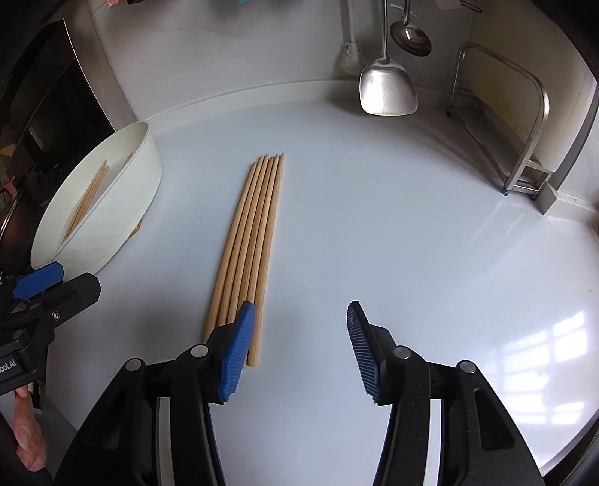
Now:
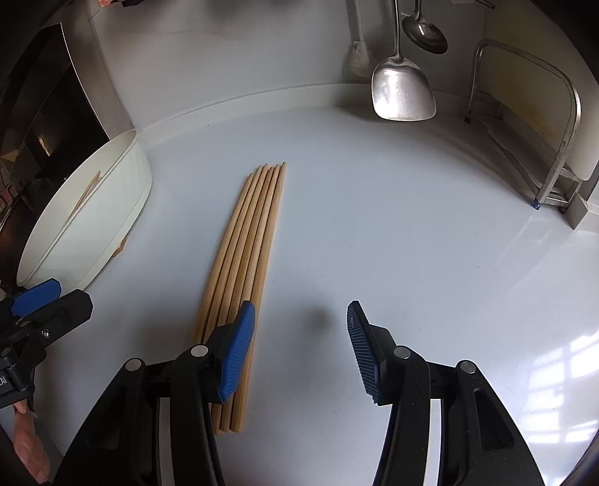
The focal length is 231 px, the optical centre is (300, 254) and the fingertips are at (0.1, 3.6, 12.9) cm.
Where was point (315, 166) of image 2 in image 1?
[310, 157]
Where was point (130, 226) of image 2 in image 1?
[144, 212]
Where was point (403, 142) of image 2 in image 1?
[388, 135]
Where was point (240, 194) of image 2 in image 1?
[245, 183]
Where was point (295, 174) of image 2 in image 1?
[294, 165]
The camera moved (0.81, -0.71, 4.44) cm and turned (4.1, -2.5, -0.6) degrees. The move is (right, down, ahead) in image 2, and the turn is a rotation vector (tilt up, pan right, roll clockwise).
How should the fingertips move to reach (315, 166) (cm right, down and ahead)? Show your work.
Match in image 1: (310, 157)
Lens distortion: too large to triangulate
Depth ≈ 22.9 cm
Right of the camera ≈ 1.6 cm
Down from the camera ≈ -9.1 cm
From the fingertips = (right, down, depth) − fingertips = (1.6, -9.1, 22.9) − (0.1, 3.6, 12.9) = (1.5, -12.7, 10.0) cm
Between the fingers? no
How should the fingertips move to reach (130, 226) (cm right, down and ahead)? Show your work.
Match in image 1: (144, 212)
Lens distortion: too large to triangulate
Depth ≈ 21.4 cm
Right of the camera ≈ -19.7 cm
Down from the camera ≈ -3.3 cm
From the fingertips = (right, down, depth) − fingertips = (-19.7, -3.3, 21.4) − (0.1, 3.6, 12.9) = (-19.8, -6.9, 8.5) cm
Between the fingers? no
